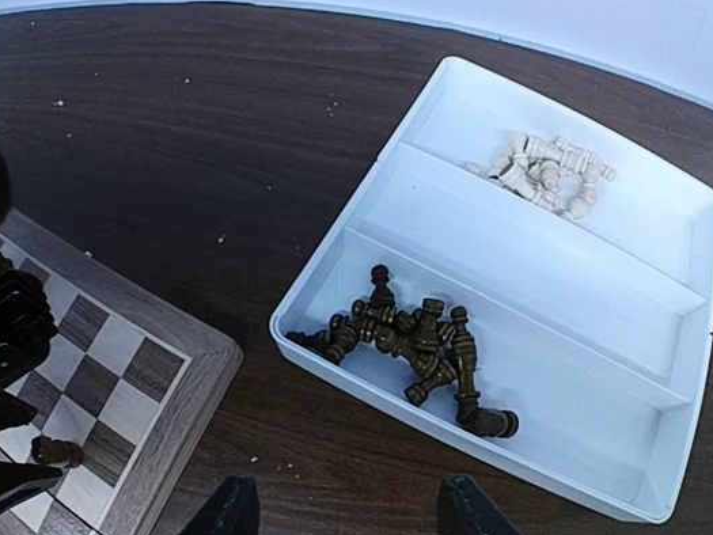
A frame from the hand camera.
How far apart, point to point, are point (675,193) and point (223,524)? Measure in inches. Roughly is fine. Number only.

16

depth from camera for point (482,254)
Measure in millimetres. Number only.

313

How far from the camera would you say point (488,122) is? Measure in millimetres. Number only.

367

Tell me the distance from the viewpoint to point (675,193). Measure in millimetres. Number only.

329

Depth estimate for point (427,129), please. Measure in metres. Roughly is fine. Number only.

0.36

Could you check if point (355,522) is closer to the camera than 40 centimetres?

Yes.

